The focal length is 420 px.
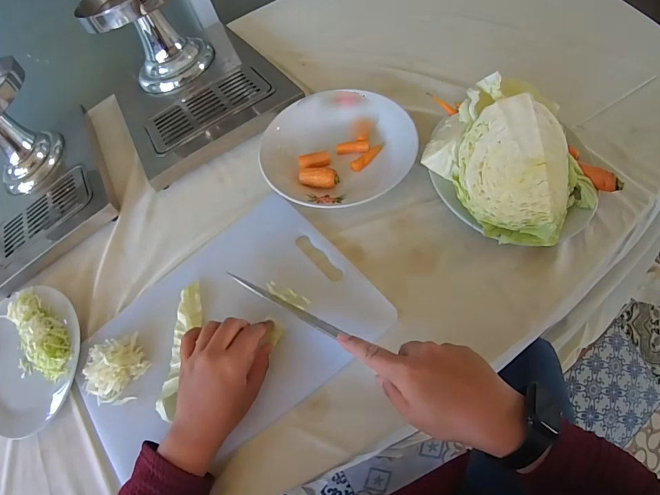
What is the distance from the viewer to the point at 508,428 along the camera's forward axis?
10.70 inches

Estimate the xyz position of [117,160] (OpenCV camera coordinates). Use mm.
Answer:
(-343, -147, 620)

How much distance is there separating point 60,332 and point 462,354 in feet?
1.56

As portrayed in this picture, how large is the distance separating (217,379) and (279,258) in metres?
0.17

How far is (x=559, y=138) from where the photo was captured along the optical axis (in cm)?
42.3

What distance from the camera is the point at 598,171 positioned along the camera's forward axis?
17.06 inches

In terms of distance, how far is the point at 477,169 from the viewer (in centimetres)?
42.6

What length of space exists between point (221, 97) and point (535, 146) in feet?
1.52

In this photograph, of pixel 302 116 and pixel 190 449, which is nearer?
pixel 190 449

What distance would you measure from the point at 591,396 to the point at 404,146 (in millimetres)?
956

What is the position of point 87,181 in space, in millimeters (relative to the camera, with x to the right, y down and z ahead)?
(-371, -107, 573)

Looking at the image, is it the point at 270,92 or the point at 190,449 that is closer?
the point at 190,449

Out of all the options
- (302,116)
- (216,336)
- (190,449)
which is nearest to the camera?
(190,449)

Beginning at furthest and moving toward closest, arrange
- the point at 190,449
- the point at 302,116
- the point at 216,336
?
1. the point at 302,116
2. the point at 216,336
3. the point at 190,449

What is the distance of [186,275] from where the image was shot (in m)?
0.49

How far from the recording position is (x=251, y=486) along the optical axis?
1.205 ft

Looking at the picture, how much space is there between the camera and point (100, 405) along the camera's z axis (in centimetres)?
41.7

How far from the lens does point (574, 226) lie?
1.417 ft

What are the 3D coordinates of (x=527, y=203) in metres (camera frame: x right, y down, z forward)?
(0.206, -0.045, 0.403)

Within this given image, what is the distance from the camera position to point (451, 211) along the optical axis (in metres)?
0.47

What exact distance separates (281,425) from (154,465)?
5.14 inches

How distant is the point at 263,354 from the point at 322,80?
0.44m

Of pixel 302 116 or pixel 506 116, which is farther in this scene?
pixel 302 116
